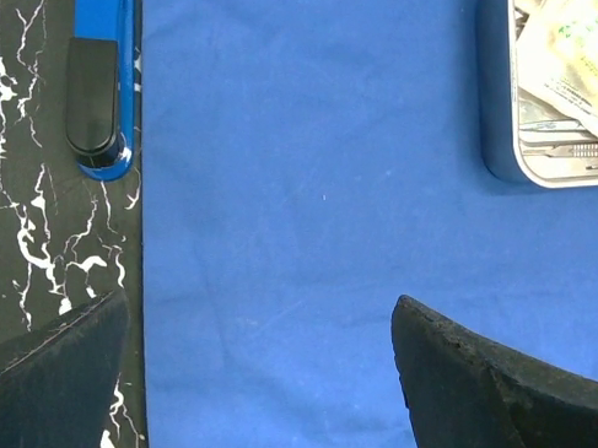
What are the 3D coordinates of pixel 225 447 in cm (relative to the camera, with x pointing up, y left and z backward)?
(-14.7, 4.8, -30.8)

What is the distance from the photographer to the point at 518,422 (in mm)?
75

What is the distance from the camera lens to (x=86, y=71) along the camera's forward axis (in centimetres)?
25.0

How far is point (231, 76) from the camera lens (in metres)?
0.31

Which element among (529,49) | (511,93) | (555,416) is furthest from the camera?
(529,49)

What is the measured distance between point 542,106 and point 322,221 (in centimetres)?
18.8

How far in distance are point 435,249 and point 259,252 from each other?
12.6 centimetres

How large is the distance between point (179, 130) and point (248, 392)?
176mm

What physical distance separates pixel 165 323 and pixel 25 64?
183mm

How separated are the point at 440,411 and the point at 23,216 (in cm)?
27.4

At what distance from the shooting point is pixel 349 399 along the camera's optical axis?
1.085 feet

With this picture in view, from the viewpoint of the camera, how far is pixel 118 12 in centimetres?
26.4

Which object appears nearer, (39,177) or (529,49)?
(39,177)

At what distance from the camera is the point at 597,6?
0.34 metres

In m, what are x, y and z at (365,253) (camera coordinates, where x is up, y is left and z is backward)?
(-0.020, -0.045, -0.335)

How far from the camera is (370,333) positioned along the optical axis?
0.34 metres

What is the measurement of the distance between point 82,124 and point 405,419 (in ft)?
0.93

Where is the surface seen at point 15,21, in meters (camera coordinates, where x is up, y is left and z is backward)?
(0.125, 0.174, -0.285)

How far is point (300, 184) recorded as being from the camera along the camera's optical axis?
1.063 ft

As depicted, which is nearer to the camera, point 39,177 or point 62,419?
point 62,419

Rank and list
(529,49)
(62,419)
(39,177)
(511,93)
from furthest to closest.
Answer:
(529,49), (511,93), (39,177), (62,419)

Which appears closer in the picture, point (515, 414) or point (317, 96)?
point (515, 414)

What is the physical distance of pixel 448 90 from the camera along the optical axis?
1.151 feet
